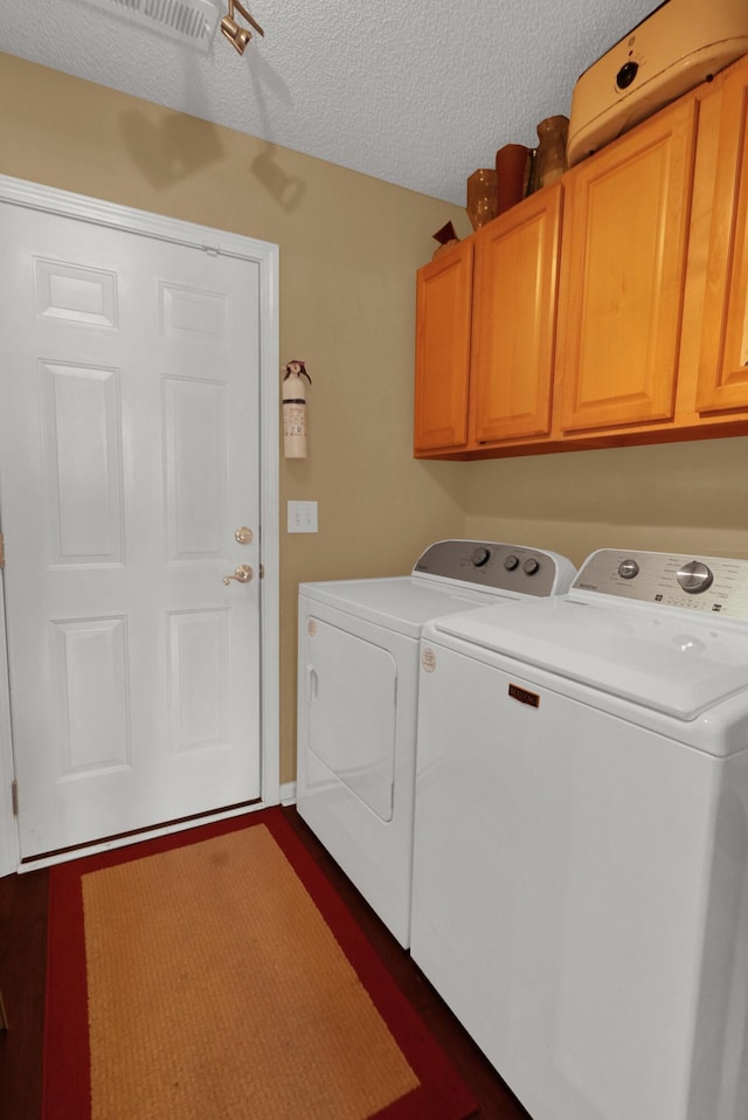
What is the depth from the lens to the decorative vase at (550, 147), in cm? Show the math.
Opposite edges: (553, 116), (551, 183)
Real span across the view ≈ 20.3 cm
Apparent span = sqrt((553 - 551)^2 + (183 - 116)^2) = 67 px
Focal length ≈ 530 px
Distance from the camera = focal length * real span / apparent span = 530 * 20.3 / 67 = 160.6 cm
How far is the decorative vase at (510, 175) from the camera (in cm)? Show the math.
Opposite edges: (510, 143), (506, 212)
Real span across the view ≈ 22.9 cm
Apparent span = sqrt((510 - 506)^2 + (212 - 143)^2) = 69 px
Distance from the camera = focal length * real span / apparent span = 530 * 22.9 / 69 = 175.9 cm
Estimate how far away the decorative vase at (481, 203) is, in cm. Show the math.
Opposite edges: (480, 168), (480, 228)
Real span across the view ≈ 21.3 cm
Apparent span = 228 - 168 = 60 px
Distance from the camera = focal length * real span / apparent span = 530 * 21.3 / 60 = 188.2 cm
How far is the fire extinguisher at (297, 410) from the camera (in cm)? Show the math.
Opposite edges: (297, 359), (291, 459)
Real span across the view ≈ 36.4 cm
Apparent span = sqrt((297 - 291)^2 + (459 - 359)^2) = 100 px
Distance from the camera = focal length * real span / apparent span = 530 * 36.4 / 100 = 192.9 cm
